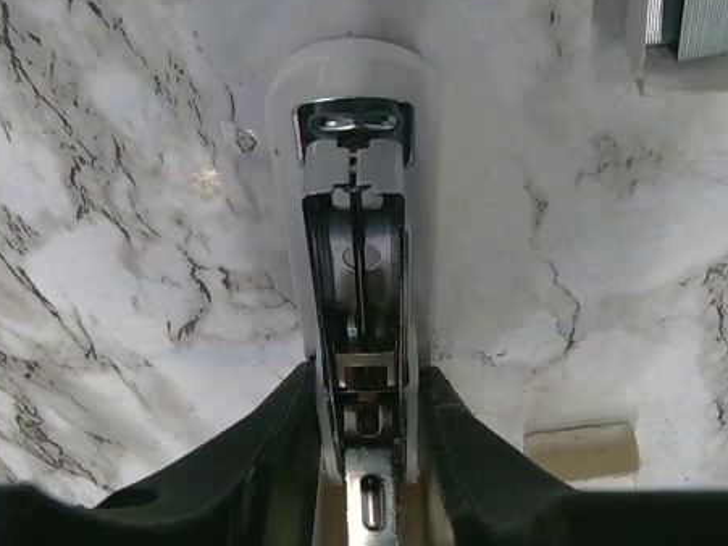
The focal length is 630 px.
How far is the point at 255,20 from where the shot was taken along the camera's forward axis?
0.356 ft

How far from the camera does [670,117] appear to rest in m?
0.11

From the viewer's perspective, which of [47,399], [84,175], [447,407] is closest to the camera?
[447,407]

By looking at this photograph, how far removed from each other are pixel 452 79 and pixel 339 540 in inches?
3.78

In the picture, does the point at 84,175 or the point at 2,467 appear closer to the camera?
the point at 84,175

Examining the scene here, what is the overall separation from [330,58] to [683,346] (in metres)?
0.11

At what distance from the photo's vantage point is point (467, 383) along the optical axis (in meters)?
0.17

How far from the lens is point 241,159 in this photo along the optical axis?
12.7cm

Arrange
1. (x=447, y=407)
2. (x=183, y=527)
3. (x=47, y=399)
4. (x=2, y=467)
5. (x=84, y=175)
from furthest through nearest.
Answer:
(x=2, y=467) → (x=47, y=399) → (x=84, y=175) → (x=447, y=407) → (x=183, y=527)

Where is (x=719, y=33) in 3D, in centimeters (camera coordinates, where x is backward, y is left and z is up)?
(-9.2, -5.3, 3.6)

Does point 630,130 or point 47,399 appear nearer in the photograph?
point 630,130

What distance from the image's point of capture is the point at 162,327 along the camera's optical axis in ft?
0.53

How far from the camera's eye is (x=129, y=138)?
12.5 cm

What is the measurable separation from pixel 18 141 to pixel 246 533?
0.10 metres

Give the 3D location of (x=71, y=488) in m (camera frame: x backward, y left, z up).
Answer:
(-0.218, 0.100, -0.074)

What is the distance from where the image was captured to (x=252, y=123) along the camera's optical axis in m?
0.12

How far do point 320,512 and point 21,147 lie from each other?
0.312 feet

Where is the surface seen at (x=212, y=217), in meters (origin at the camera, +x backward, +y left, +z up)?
(-0.137, 0.032, 0.012)

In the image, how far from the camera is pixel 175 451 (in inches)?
7.81

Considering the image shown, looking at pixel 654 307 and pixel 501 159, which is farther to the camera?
pixel 654 307

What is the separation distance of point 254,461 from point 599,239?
8.7cm

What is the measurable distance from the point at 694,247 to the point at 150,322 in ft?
0.42

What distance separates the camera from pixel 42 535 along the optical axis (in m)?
0.04
